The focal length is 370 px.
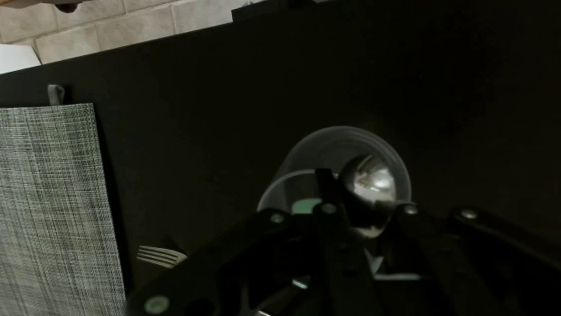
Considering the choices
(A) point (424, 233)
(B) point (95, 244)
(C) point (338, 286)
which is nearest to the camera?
(C) point (338, 286)

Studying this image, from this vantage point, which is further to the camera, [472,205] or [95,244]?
[95,244]

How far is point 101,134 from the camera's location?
1.212 feet

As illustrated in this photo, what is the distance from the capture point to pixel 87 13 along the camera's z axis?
1.251m

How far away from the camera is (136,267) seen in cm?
39.9

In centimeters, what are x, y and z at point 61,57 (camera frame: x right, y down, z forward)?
(-81.1, -37.3, 134.1)

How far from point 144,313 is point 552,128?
265 mm

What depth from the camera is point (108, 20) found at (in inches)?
48.42

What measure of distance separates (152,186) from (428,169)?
253 millimetres

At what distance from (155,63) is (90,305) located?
0.294 m

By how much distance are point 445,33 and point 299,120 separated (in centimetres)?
11.8

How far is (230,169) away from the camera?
1.075 feet

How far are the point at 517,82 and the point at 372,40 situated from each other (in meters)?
0.097

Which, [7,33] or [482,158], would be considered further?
[7,33]

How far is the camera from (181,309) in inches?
3.28

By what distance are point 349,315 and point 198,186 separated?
0.934ft

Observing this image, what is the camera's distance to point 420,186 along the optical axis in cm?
27.7

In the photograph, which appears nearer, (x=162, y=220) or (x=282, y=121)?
(x=282, y=121)

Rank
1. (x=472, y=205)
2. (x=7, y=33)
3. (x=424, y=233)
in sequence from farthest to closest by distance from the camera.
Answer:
(x=7, y=33), (x=472, y=205), (x=424, y=233)

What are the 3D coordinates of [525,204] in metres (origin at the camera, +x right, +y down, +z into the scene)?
(0.169, 0.032, 0.257)

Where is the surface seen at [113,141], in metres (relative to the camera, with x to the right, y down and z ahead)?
(-0.168, -0.016, 0.365)

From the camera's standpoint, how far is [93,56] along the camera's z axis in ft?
1.147

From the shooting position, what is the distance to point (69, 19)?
4.214 ft
